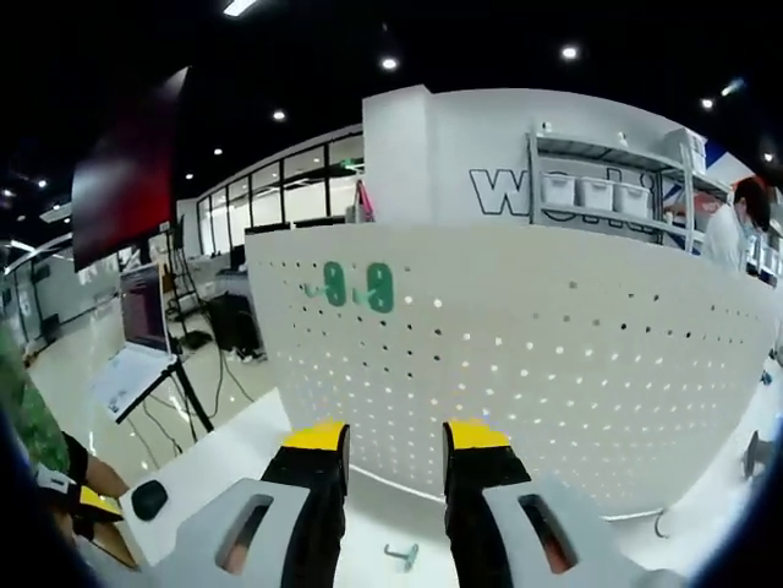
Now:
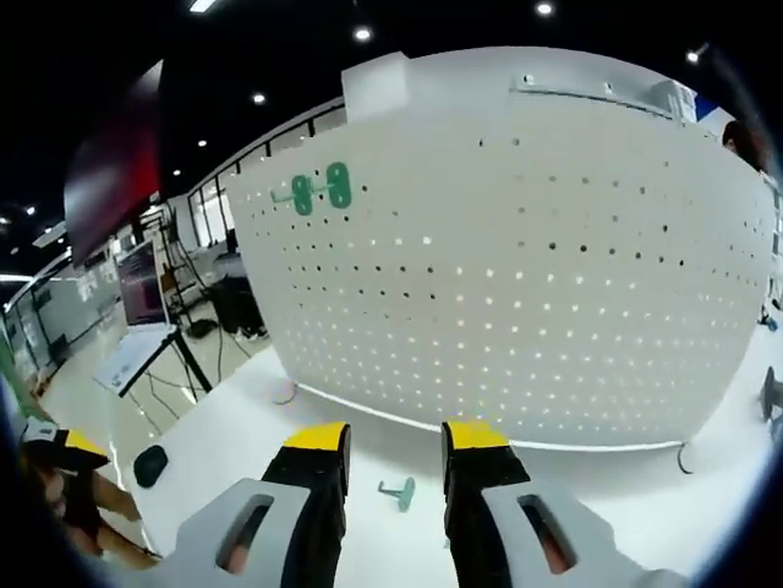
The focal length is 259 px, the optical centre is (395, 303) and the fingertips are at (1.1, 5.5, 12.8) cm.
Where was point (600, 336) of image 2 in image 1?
[599, 405]
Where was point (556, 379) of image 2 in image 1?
[551, 442]
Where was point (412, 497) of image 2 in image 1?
[416, 558]
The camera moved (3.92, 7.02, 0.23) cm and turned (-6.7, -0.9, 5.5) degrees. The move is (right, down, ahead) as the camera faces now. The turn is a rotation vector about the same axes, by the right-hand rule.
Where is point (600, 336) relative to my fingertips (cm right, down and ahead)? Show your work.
In image 1: (599, 405)
Lens distortion: too large to triangulate
Estimated depth ≈ 17.3 cm
Right of the camera ≈ 17.8 cm
Down from the camera ≈ 2.9 cm
From the fingertips = (right, down, depth) - fingertips = (17.8, 2.9, 17.3) - (1.1, 5.5, 12.8) = (16.7, -2.6, 4.5) cm
Would the fingertips close on that exact spot? no
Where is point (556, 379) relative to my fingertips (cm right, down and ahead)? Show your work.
In image 1: (551, 442)
Lens distortion: too large to triangulate
Estimated depth ≈ 21.2 cm
Right of the camera ≈ 15.8 cm
Down from the camera ≈ 7.5 cm
From the fingertips = (right, down, depth) - fingertips = (15.8, 7.5, 21.2) - (1.1, 5.5, 12.8) = (14.7, 2.0, 8.4) cm
Would the fingertips close on that exact spot? no
